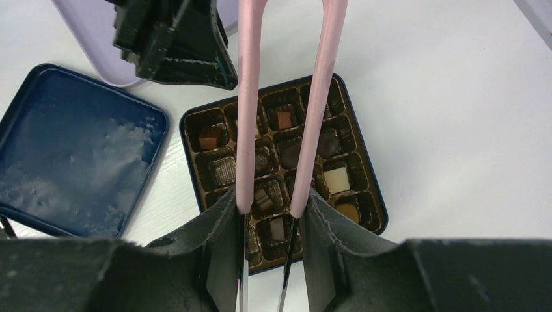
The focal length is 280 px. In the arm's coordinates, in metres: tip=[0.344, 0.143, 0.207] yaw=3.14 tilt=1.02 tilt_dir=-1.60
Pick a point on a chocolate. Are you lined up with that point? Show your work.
Chocolate: pixel (209, 136)
Spot straight below the gripper: (267, 191)
Gap right in the image ≈ -0.064 m
Gap up in the image ≈ 0.061 m
Image right, in the arm's axes = (cos(yaw), sin(yaw)) = (cos(3.14), sin(3.14)) = (-1.000, 0.002)
Image up, in the arm's axes = (-sin(yaw), cos(yaw)) = (-0.002, -1.000)
Move = gap right × image right + gap up × image up = -0.064 × (-1.000, 0.002) + 0.061 × (-0.002, -1.000) = (0.064, -0.061) m
Goal = tip + move = (0.344, 0.143) + (0.064, -0.061) = (0.408, 0.082) m
Length of the move = √(0.064² + (-0.061)²) = 0.088 m
Lined up (within 0.02 m)? 0.088 ≥ 0.02, so no
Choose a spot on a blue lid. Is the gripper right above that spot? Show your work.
Blue lid: pixel (83, 132)
Spot straight below the gripper: (267, 191)
Gap right in the image ≈ -0.227 m
Gap up in the image ≈ 0.073 m
Image right, in the arm's axes = (cos(yaw), sin(yaw)) = (cos(3.14), sin(3.14)) = (-1.000, 0.002)
Image up, in the arm's axes = (-sin(yaw), cos(yaw)) = (-0.002, -1.000)
Move = gap right × image right + gap up × image up = -0.227 × (-1.000, 0.002) + 0.073 × (-0.002, -1.000) = (0.227, -0.073) m
Goal = tip + move = (0.344, 0.143) + (0.227, -0.073) = (0.571, 0.070) m
Length of the move = √(0.227² + (-0.073)²) = 0.238 m
Lined up (within 0.02 m)? 0.238 ≥ 0.02, so no
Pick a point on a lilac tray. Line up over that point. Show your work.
Lilac tray: pixel (88, 15)
Spot straight below the gripper: (267, 191)
Gap right in the image ≈ -0.231 m
Gap up in the image ≈ 0.227 m
Image right, in the arm's axes = (cos(yaw), sin(yaw)) = (cos(3.14), sin(3.14)) = (-1.000, 0.002)
Image up, in the arm's axes = (-sin(yaw), cos(yaw)) = (-0.002, -1.000)
Move = gap right × image right + gap up × image up = -0.231 × (-1.000, 0.002) + 0.227 × (-0.002, -1.000) = (0.231, -0.227) m
Goal = tip + move = (0.344, 0.143) + (0.231, -0.227) = (0.575, -0.084) m
Length of the move = √(0.231² + (-0.227)²) = 0.324 m
Lined up before the move (within 0.02 m)? 0.324 ≥ 0.02, so no
